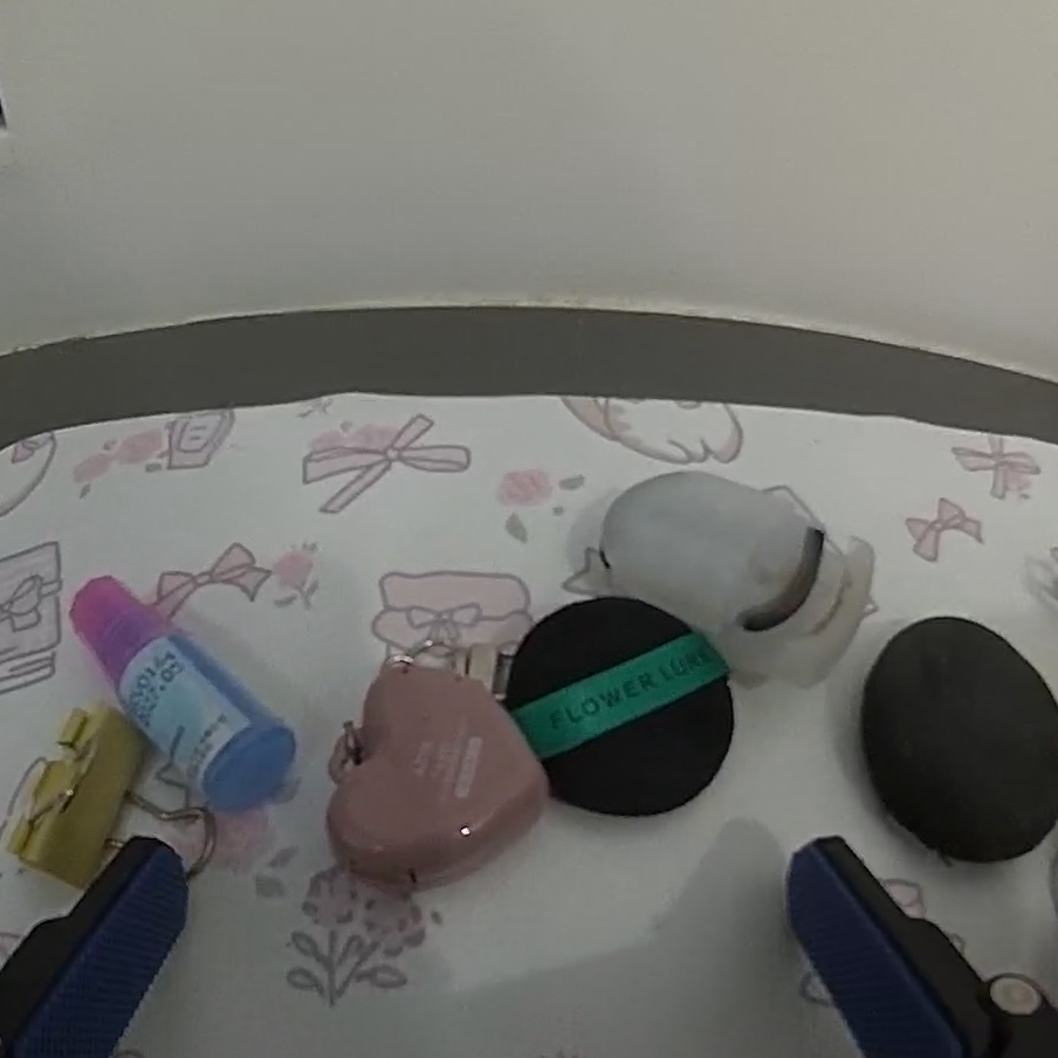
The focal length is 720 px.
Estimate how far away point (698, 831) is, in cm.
12.1
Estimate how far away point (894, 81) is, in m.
0.140
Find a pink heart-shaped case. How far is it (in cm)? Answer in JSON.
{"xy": [428, 782], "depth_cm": 10.6}
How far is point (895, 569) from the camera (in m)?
0.157
